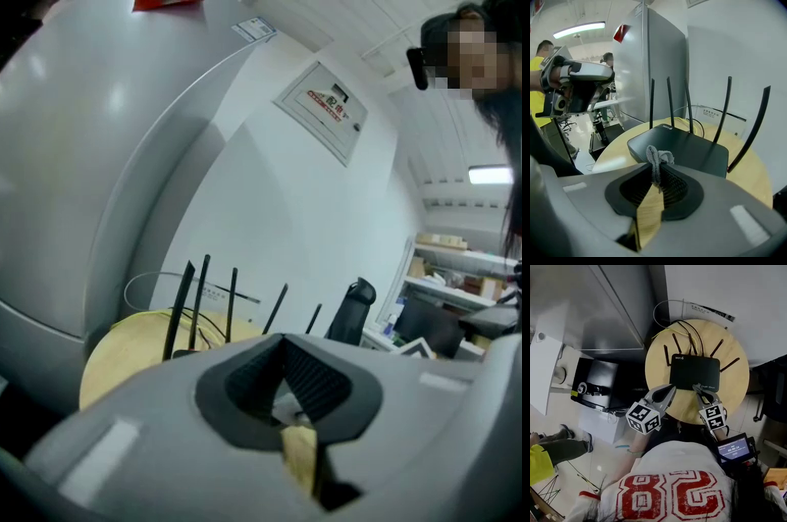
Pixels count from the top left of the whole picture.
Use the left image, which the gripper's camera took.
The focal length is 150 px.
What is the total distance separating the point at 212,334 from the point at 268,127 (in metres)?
0.737

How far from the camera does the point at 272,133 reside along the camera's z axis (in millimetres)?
498

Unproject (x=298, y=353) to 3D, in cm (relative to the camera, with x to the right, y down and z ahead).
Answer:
(2.2, 5.7, 8.5)

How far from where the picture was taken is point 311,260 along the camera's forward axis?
2.185 ft

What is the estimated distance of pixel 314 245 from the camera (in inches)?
25.78

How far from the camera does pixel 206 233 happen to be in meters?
0.512

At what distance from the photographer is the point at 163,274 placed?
1.619 feet

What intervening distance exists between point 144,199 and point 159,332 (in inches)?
14.97

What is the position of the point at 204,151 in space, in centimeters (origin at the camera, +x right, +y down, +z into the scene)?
(-27.0, -50.5, 60.6)

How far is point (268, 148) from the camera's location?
0.508m

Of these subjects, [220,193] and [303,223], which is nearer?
[220,193]

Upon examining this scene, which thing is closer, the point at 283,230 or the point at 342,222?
the point at 283,230

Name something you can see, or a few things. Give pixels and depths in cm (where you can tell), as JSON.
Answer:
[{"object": "antennas", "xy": [179, 305], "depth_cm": 18.5}, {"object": "table", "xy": [127, 353]}]

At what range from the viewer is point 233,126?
24.23 inches

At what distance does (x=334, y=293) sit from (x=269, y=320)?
1.788ft

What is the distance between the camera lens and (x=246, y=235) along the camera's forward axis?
0.556m

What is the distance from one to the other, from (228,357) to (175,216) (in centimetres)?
70.7

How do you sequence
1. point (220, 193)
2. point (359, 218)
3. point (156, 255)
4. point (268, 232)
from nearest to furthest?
point (220, 193) → point (268, 232) → point (156, 255) → point (359, 218)
